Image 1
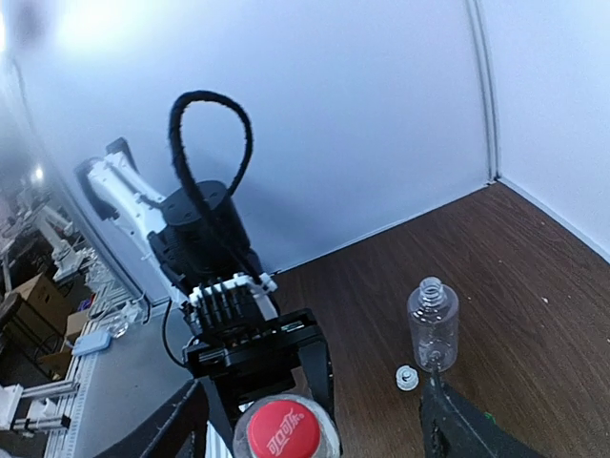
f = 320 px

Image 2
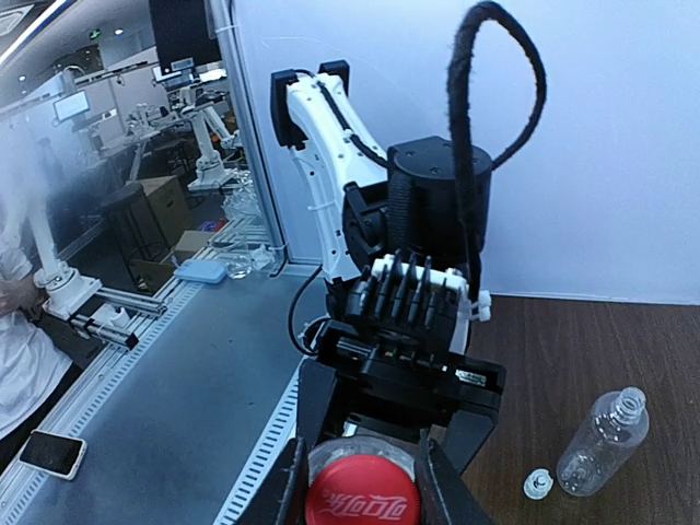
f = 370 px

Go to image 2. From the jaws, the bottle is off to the right as seen in the photo.
